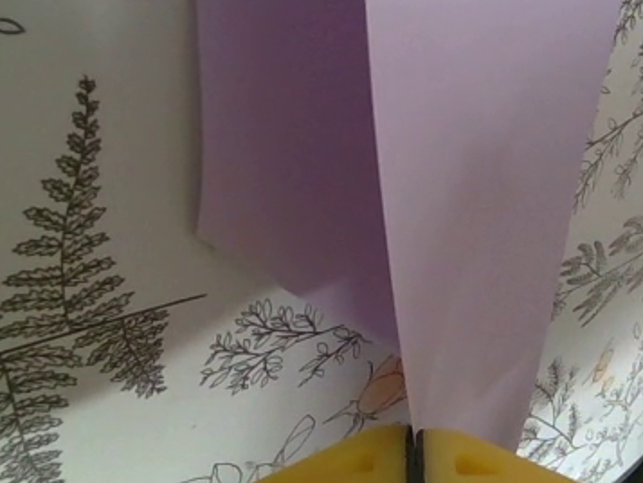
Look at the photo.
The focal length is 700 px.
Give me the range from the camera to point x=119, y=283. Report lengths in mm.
95mm
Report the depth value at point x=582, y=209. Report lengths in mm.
177mm
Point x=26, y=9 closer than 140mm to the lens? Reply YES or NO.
YES
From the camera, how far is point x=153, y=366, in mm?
106mm
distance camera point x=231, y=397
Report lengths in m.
0.120m
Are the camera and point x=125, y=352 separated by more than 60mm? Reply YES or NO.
YES
